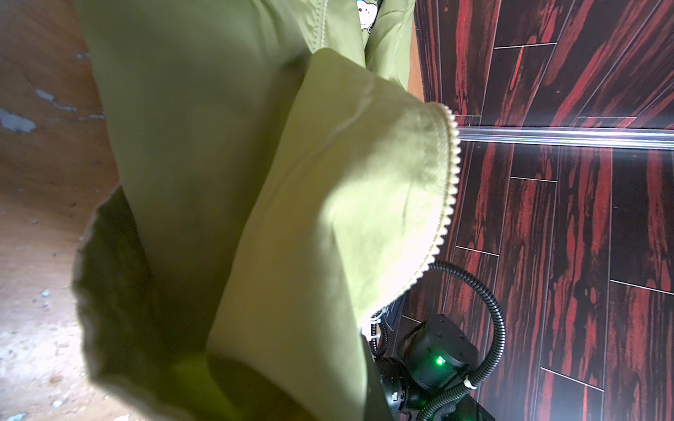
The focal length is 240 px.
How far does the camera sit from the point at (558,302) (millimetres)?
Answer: 579 millimetres.
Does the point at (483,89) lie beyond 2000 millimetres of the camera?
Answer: Nope.
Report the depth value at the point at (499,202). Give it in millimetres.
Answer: 693 millimetres.
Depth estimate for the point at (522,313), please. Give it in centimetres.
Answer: 60.0 centimetres.
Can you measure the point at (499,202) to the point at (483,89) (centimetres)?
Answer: 29.8 centimetres.
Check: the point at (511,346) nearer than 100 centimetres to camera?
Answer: Yep.
